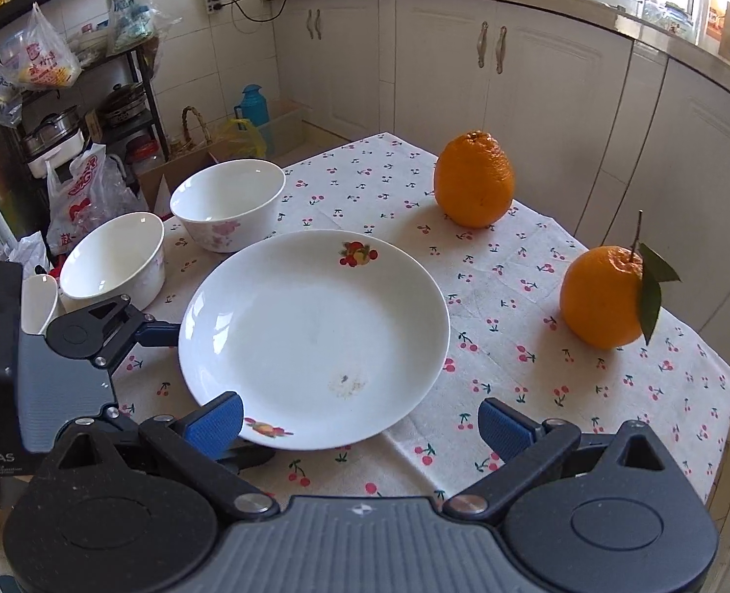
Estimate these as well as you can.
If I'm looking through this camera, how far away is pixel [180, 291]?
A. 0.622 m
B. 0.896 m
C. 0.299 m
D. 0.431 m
C
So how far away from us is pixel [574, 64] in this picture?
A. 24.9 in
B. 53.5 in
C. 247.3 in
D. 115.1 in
A
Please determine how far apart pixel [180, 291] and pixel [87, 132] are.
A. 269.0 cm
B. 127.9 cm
B
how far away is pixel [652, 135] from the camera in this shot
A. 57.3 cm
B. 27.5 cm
A
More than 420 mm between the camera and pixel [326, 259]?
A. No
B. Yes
A
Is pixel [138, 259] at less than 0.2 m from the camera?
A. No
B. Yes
A
